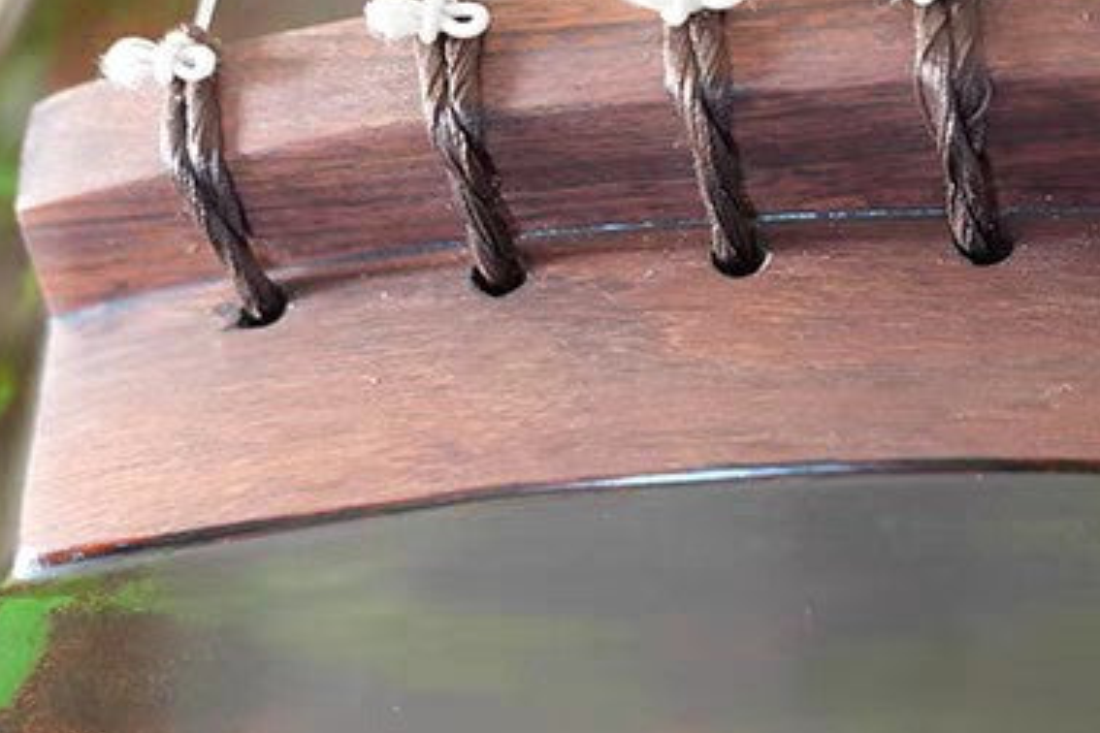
The distance from the camera to pixel (245, 7) comes out to 38.7 centimeters.
Measured point to point, the braided brown cord @ (213, 184) and pixel (62, 597) are 3.6 centimeters apart.
Measured in 3D, the distance from pixel (245, 7) to pixel (289, 138) is 3.6 centimeters.
The estimated depth of the braided brown cord @ (213, 184) from the camera is 35.7 centimeters.
The distance between the lens and pixel (554, 507) is 34.4 centimeters.
